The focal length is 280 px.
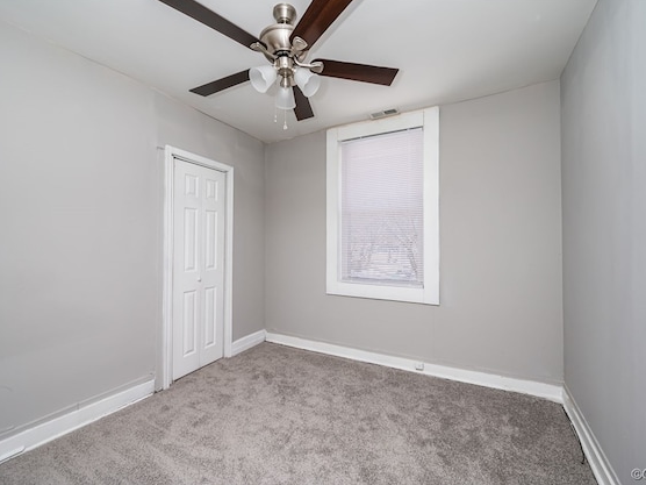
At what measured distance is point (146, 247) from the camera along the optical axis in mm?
2461

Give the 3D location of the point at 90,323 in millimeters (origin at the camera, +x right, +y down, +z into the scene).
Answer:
(-1680, 588, 2099)

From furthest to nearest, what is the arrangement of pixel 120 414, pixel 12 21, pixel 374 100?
pixel 374 100, pixel 120 414, pixel 12 21

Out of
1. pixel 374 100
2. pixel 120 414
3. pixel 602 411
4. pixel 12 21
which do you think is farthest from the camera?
pixel 374 100

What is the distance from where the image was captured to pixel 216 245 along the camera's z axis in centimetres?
316

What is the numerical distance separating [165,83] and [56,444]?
2695 millimetres

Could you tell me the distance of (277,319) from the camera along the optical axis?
369 cm

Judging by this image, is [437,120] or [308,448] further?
[437,120]

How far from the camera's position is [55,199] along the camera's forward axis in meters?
1.94

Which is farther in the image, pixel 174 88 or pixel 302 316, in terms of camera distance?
pixel 302 316

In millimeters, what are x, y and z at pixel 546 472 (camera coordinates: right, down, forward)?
(1232, 1265, 1511)

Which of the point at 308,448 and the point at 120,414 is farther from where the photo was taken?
the point at 120,414

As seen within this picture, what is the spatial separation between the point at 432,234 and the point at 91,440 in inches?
119

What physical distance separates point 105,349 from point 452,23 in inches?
129

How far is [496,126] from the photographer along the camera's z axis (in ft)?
8.03

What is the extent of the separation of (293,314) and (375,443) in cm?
196

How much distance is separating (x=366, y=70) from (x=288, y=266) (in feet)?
8.25

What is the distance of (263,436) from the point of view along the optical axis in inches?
73.4

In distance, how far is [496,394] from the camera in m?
2.31

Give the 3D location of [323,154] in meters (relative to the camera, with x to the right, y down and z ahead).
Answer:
(0.01, -1.06, 3.37)

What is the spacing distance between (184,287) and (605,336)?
3145 mm

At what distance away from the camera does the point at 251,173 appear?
3.58 meters

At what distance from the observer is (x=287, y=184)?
3.63 meters
